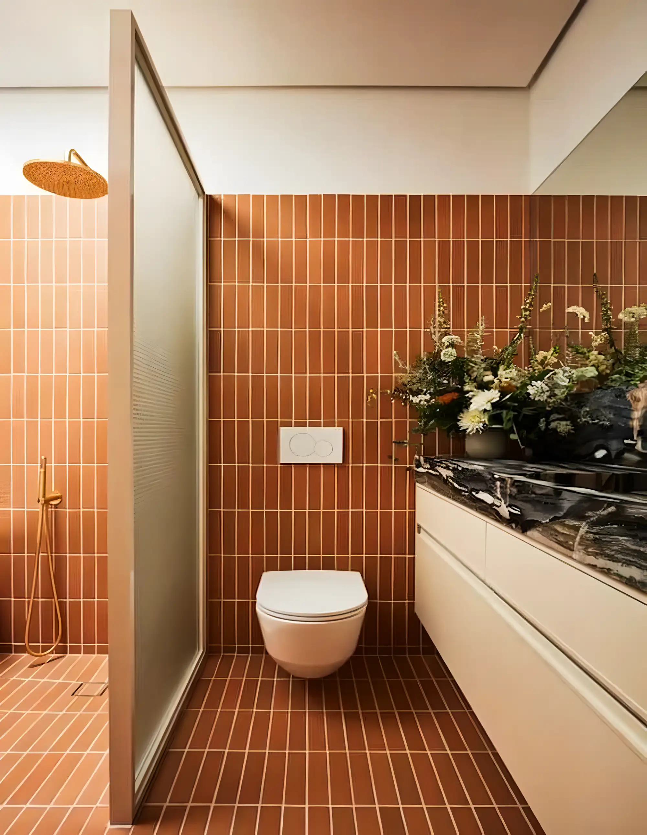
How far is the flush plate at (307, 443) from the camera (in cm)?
227.5
